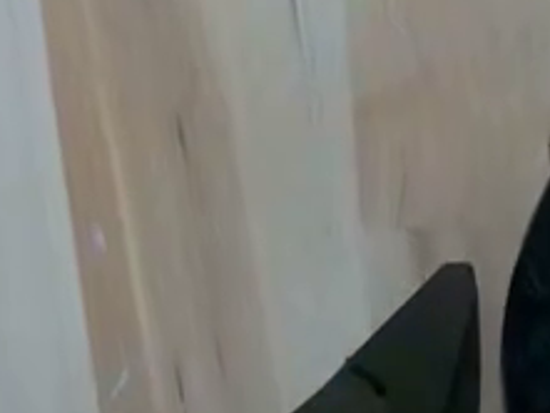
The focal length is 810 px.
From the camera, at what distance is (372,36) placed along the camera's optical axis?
12.6 cm

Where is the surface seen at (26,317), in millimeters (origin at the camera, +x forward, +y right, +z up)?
(146, -39, -18)

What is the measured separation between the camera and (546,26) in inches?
4.78

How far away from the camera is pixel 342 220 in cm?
13.4

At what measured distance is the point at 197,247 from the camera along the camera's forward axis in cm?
13.9

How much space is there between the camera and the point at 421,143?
0.424ft

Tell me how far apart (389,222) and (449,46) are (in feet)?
0.101

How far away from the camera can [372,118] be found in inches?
5.09

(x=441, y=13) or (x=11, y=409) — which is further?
(x=11, y=409)

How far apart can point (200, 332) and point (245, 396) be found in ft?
0.046

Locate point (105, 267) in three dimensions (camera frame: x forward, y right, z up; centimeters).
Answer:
(14.2, -2.6, -1.0)

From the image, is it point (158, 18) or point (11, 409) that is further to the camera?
point (11, 409)

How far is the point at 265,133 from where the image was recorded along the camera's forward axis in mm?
132

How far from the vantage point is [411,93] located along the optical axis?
0.418 ft

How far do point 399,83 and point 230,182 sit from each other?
32mm

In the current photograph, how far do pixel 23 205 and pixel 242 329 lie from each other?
0.040 m

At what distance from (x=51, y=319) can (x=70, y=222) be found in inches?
0.68

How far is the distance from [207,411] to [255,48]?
0.063m

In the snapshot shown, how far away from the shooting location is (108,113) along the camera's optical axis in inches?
5.31

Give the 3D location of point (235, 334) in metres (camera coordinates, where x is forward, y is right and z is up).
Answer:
(0.142, -0.006, -0.021)
